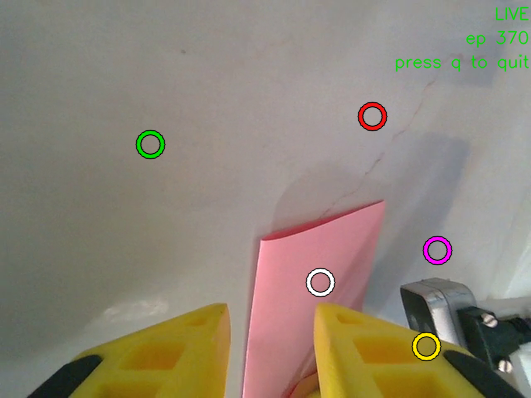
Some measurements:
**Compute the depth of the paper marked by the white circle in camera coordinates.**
~16.5cm

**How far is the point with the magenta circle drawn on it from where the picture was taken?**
~28.4cm

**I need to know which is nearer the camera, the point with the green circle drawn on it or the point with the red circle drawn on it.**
the point with the green circle drawn on it

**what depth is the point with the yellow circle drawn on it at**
~6.5cm

